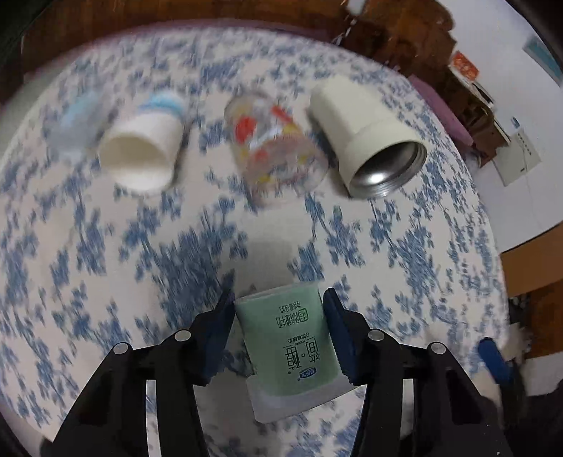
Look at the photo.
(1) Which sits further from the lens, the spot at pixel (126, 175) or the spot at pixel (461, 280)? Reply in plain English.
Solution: the spot at pixel (461, 280)
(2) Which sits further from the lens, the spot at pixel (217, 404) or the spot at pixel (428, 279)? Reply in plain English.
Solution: the spot at pixel (428, 279)
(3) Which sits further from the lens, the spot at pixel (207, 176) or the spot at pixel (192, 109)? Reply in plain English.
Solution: the spot at pixel (192, 109)
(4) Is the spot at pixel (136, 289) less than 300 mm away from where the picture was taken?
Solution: Yes
